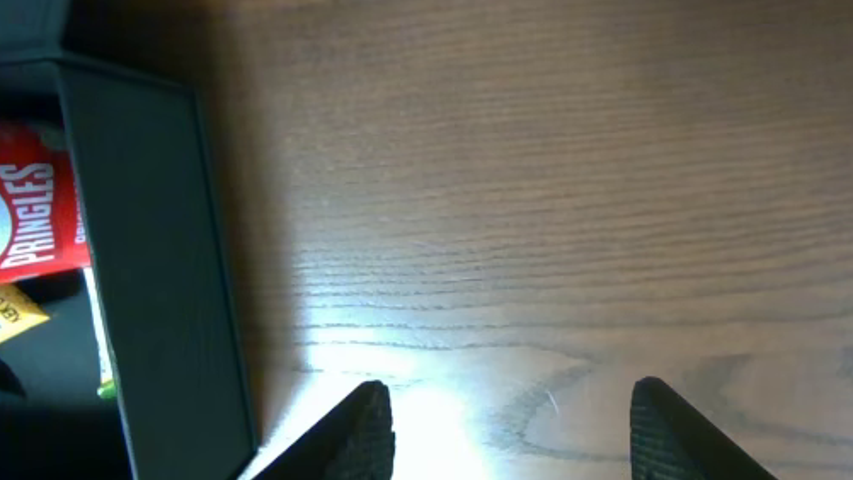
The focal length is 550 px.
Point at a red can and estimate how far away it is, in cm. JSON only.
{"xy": [22, 211], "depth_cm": 20.0}
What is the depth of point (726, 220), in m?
0.263
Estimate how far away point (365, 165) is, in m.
0.258
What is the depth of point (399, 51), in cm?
25.4
